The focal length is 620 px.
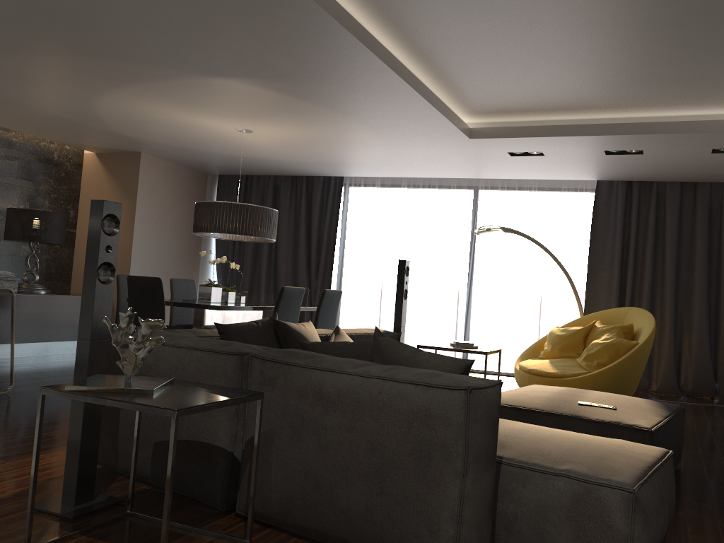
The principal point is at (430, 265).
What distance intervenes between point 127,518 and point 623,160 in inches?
216

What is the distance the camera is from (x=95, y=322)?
8.41 ft

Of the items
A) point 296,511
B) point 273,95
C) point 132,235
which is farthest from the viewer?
point 132,235

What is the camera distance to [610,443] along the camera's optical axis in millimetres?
2577

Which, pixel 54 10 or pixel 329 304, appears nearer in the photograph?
pixel 54 10

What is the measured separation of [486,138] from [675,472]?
340 cm

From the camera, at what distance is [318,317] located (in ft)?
19.8

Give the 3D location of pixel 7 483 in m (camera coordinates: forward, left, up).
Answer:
(2.78, 1.89, -0.97)

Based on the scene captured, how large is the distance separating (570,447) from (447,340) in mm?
5930

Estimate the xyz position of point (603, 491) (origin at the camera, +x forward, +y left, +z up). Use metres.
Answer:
(2.10, -0.58, -0.76)

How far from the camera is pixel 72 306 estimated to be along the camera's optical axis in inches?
285

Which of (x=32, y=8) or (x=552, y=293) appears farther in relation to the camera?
(x=552, y=293)

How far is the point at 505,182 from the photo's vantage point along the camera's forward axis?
8.28m

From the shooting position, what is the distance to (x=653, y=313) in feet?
24.4

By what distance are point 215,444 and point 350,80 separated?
2877 millimetres

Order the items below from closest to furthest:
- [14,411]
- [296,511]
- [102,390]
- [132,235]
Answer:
1. [102,390]
2. [296,511]
3. [14,411]
4. [132,235]

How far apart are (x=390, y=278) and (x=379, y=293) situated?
27cm

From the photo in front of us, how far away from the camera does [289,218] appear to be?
29.2 feet

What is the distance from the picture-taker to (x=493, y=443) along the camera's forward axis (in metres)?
2.16

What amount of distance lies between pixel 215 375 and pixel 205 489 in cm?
48

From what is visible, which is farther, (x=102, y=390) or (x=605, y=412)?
(x=605, y=412)

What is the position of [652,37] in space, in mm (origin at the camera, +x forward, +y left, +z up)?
(3915, -1402, 1432)

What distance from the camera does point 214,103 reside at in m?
5.39
